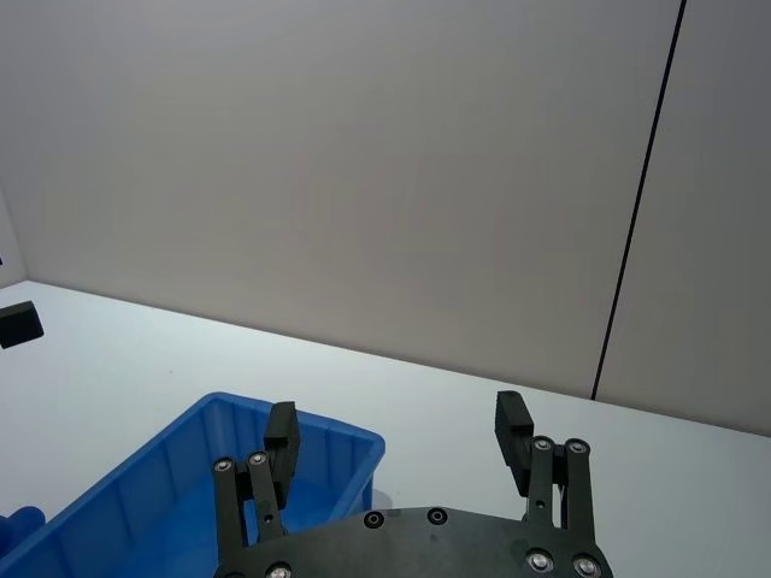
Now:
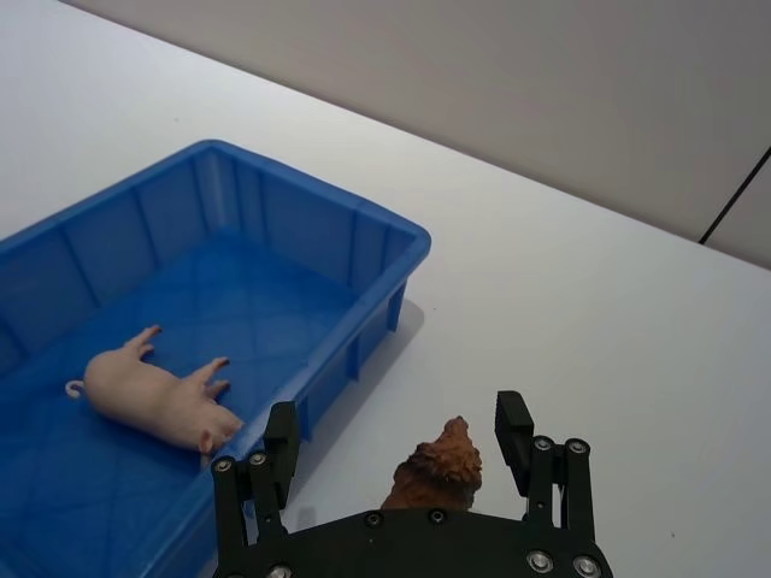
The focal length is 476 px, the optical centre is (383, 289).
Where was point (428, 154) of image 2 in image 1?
[374, 367]
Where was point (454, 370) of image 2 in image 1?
hidden
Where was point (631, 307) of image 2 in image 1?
hidden
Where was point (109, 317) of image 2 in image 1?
[141, 552]
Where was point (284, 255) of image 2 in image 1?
hidden
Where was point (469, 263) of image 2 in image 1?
[420, 450]
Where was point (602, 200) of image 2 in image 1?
[513, 379]
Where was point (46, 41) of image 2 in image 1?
[55, 325]
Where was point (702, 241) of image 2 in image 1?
[593, 397]
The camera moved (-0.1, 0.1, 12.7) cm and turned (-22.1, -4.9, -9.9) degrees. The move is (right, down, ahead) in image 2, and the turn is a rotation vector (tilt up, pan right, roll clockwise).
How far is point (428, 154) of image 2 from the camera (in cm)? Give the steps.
In image 1: (374, 367)
Lens distortion: small
With the camera's turn undone = (374, 367) rotated by (22.1, 4.9, 9.9) degrees = (418, 183)
Disparity in y = 183 - 154 = 29 px
Pixels from centre = 183 - 289 = -106 px
Depth = (focal length * move down - pixels from centre * move ahead) / disparity = (476 * 0.1 - (-106) * 12.7) / 29 = (47.6 - (-1346.2)) / 29 = 1393.8 / 29 = 48.1 cm
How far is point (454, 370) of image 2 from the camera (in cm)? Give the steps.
In image 1: hidden, so can't triangulate
Depth by eye ≈ 30.2 cm
